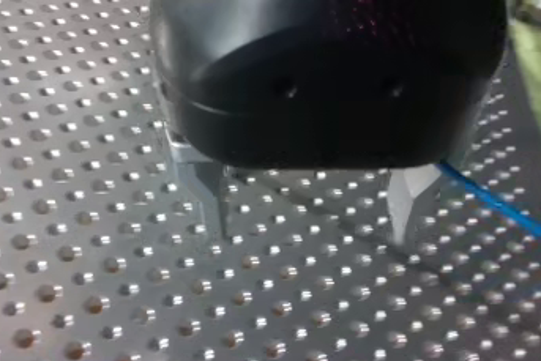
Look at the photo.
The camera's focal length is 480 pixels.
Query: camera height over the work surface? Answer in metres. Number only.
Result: 0.21
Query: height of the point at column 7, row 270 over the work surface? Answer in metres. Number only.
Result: 0.00
